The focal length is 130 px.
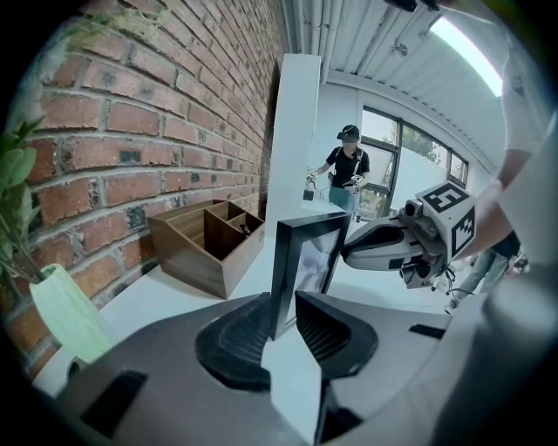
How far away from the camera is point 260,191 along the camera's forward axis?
905 millimetres

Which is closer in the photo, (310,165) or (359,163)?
(359,163)

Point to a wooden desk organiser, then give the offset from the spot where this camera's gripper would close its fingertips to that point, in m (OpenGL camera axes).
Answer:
(205,245), offset (-0.175, 0.011, -0.154)

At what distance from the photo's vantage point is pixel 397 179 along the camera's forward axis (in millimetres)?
1948

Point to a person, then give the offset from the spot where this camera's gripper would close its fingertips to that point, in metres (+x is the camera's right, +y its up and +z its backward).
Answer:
[349, 170], offset (0.689, 0.631, -1.100)

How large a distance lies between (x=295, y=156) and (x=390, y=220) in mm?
741

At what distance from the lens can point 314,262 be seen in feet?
0.43

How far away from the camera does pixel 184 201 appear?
0.28 m

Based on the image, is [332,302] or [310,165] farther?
[310,165]

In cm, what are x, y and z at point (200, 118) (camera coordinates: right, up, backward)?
(-21.4, 28.5, -25.4)

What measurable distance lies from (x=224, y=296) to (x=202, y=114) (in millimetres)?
434

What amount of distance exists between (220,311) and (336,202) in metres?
1.47

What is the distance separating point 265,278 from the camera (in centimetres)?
24.4

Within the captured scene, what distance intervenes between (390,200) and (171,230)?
9.896 feet

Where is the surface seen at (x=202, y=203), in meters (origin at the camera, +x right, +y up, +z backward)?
(-0.199, 0.058, -0.302)

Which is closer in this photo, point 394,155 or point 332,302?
point 332,302

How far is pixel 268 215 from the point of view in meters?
0.92

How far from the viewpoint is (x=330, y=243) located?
143mm

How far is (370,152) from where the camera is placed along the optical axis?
1.92 metres
